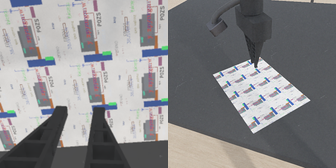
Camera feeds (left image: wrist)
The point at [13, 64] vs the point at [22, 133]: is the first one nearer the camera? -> Yep
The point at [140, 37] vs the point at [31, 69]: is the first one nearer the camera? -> Yep
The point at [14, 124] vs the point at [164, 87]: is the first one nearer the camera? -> Nope
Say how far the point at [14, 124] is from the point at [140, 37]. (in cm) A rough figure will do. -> 19 centimeters
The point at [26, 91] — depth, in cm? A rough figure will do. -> 26 centimeters
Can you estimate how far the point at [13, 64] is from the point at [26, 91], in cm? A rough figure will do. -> 4 centimeters
